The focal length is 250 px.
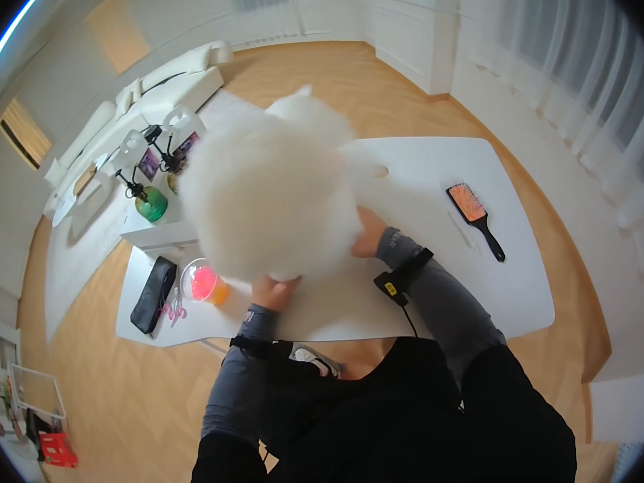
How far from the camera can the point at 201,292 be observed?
0.48 meters

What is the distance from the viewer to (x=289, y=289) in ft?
1.45

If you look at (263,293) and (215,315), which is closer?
(263,293)

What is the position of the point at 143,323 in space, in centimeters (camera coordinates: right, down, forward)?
(-46.7, 21.2, 49.8)

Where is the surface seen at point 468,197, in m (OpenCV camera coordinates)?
(0.351, -0.105, 0.512)

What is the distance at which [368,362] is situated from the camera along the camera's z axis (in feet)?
3.56

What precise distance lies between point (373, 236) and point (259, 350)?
288 millimetres

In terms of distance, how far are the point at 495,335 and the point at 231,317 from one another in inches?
20.55

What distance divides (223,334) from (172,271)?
22.5 centimetres

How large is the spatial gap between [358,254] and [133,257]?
0.72m

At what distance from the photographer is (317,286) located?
438 millimetres

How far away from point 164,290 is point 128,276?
0.674 feet

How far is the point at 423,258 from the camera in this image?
0.39 m

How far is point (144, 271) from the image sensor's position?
0.59m

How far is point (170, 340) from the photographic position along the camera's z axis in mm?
503

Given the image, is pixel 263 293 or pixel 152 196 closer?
pixel 263 293

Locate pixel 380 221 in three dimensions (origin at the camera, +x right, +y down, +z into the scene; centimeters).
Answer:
(10.7, -3.6, 44.6)

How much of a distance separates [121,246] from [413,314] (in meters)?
2.20

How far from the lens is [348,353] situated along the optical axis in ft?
3.60

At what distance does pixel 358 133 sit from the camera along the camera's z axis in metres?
2.11
